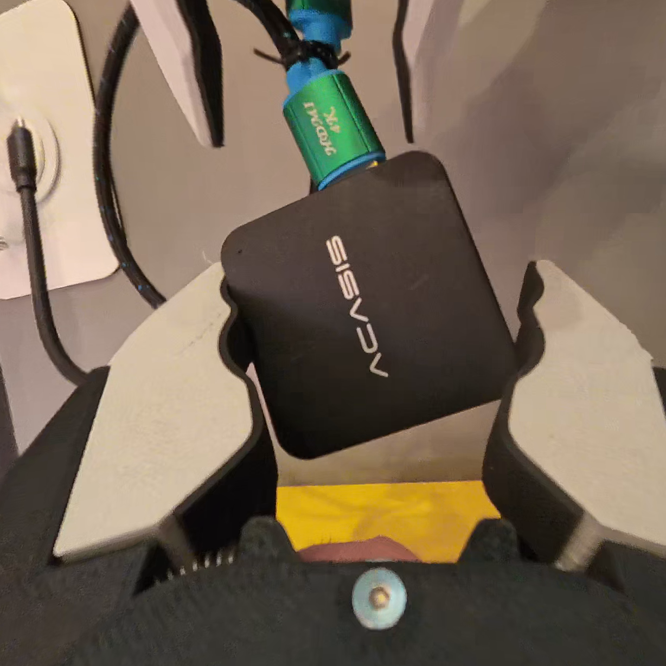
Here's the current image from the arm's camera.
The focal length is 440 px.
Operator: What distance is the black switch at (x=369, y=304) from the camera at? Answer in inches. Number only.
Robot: 4.0
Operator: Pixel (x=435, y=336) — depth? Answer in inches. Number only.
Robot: 3.8
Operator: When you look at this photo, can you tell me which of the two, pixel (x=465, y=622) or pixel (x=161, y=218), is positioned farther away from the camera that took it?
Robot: pixel (x=161, y=218)
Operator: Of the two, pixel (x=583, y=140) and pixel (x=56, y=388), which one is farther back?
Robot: pixel (x=56, y=388)
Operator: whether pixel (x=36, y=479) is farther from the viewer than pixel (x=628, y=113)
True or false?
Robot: false
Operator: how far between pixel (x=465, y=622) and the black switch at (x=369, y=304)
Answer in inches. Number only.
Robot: 2.6
